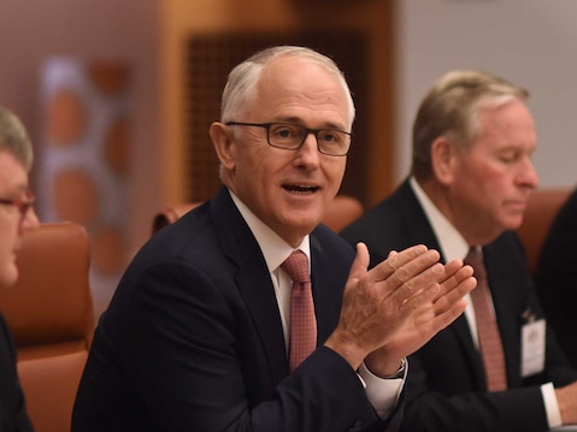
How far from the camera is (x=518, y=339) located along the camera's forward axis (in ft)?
18.0

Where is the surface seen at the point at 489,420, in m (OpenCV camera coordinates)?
(0.38, 0.38, 4.66)

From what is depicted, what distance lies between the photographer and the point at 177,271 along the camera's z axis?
3.94m

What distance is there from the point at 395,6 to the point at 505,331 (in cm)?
646

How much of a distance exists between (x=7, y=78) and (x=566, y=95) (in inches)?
149

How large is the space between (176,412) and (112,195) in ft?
35.6

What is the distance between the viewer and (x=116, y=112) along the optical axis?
14581 mm

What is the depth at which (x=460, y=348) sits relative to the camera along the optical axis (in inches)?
206

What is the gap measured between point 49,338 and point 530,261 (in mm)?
2154

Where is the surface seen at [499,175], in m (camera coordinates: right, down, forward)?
(0.47, -0.09, 5.50)

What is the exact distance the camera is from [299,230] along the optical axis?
13.8 ft

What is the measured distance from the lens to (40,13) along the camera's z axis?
14055 mm

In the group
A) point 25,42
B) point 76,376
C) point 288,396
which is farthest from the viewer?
point 25,42

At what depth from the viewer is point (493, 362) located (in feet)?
17.6

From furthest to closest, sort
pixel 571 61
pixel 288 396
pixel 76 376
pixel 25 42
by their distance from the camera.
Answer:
1. pixel 25 42
2. pixel 571 61
3. pixel 76 376
4. pixel 288 396

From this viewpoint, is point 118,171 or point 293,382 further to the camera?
point 118,171

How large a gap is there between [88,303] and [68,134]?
9416 millimetres

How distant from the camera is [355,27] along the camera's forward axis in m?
13.1

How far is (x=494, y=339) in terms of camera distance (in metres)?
5.42

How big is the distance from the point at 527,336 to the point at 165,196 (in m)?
9.11

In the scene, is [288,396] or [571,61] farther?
[571,61]

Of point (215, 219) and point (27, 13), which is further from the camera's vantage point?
point (27, 13)

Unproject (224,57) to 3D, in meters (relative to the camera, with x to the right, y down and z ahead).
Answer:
(-0.36, -0.89, 13.89)
